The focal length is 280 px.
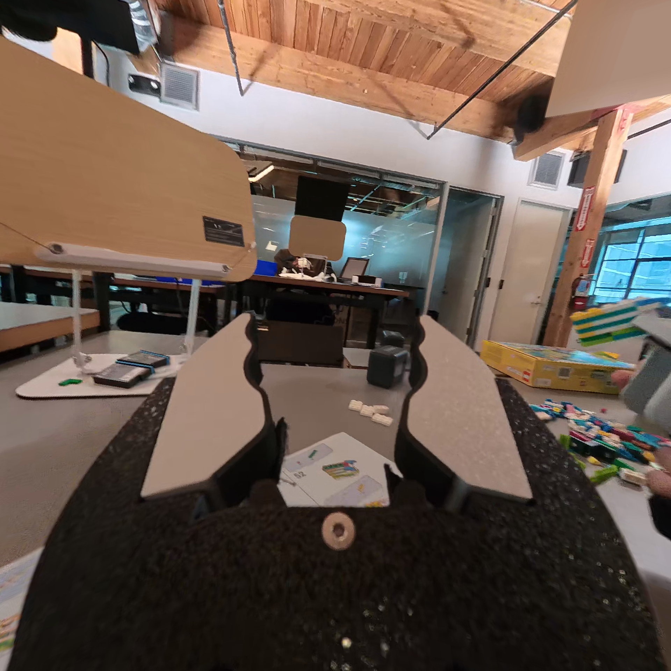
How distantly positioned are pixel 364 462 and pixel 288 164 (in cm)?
423.0

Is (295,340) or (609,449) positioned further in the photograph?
(295,340)

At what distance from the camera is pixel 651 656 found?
4.0cm

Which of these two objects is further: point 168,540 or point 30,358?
point 30,358

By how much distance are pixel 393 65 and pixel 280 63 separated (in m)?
1.325

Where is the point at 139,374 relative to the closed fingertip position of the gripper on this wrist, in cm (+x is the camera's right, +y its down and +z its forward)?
(-25.7, 6.1, 22.4)

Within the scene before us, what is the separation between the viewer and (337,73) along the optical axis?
11.114ft

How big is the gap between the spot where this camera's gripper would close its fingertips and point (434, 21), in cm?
356.6

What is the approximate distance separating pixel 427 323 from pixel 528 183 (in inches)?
215.85

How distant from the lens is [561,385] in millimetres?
587

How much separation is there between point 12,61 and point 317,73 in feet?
13.684

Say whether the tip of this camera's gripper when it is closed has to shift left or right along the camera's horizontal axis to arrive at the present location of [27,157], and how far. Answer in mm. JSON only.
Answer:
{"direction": "left", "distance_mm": 324}

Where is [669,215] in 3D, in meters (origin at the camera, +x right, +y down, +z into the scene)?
(4.819, -1.726, 4.058)

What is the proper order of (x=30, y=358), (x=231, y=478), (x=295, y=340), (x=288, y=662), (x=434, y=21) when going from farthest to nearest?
(x=434, y=21) → (x=295, y=340) → (x=30, y=358) → (x=231, y=478) → (x=288, y=662)

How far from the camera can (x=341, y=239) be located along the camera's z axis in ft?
5.733

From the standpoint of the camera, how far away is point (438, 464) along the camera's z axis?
0.064m

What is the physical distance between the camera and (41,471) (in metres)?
0.214

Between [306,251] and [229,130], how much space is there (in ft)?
9.134

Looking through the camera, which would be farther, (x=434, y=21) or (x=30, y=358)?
(x=434, y=21)

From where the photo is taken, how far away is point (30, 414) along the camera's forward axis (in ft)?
0.934

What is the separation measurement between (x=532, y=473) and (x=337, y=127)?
4432 millimetres

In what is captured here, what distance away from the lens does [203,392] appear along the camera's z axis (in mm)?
83

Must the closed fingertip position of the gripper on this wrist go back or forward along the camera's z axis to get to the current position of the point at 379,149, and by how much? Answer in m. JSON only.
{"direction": "forward", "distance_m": 3.589}

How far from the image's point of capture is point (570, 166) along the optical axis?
4.258m

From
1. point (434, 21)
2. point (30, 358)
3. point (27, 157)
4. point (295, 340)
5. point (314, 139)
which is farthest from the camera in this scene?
point (314, 139)

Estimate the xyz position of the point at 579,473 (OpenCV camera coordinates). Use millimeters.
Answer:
(54, 31, 63)

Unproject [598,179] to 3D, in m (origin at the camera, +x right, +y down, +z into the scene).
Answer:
(2.777, -1.644, 2.973)
